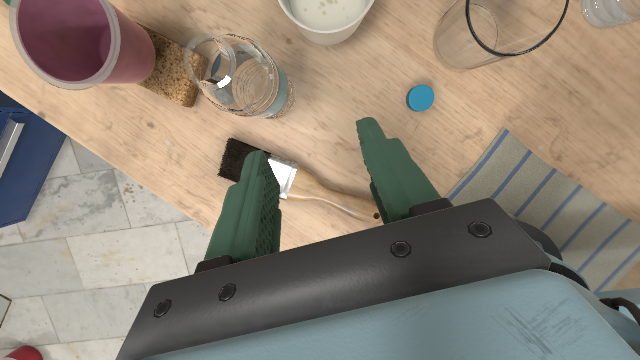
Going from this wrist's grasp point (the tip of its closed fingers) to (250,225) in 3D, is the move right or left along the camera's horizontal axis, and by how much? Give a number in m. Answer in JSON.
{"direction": "left", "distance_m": 0.023}

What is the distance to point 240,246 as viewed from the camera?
0.091 meters

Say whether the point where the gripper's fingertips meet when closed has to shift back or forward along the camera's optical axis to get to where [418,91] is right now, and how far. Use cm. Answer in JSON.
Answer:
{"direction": "forward", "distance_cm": 15.0}

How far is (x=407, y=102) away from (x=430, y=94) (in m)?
0.026

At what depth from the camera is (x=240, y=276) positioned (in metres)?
0.067

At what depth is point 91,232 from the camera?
1.358 metres

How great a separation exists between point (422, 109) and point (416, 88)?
2.5cm

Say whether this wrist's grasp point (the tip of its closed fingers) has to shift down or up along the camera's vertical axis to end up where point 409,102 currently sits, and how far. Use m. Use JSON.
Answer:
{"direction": "up", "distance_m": 0.076}

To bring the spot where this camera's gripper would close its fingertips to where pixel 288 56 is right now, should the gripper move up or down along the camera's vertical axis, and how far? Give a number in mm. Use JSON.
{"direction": "up", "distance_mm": 134}

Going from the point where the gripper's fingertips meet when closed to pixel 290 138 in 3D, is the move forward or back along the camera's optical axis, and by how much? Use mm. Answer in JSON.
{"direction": "forward", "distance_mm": 181}

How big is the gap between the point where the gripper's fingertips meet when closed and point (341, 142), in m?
0.185

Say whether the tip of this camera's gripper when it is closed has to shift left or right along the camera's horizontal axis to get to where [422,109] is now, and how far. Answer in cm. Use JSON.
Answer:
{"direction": "right", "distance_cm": 12.3}

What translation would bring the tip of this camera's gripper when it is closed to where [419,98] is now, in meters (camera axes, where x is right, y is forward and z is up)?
(0.119, 0.152, 0.081)

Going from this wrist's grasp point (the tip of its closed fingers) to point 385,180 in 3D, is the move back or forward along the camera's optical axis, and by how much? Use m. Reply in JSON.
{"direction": "back", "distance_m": 0.057}

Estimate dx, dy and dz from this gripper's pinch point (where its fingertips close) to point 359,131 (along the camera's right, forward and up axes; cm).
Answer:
(2.3, -1.8, 1.1)

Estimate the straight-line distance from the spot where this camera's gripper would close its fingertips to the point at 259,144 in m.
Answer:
0.202

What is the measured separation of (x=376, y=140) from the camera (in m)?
0.118

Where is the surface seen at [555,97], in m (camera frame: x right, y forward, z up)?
(0.278, 0.309, 0.097)

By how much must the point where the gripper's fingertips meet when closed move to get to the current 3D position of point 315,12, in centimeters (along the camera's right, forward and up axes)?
(-0.2, 12.9, 16.6)

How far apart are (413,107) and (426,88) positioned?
0.025 metres
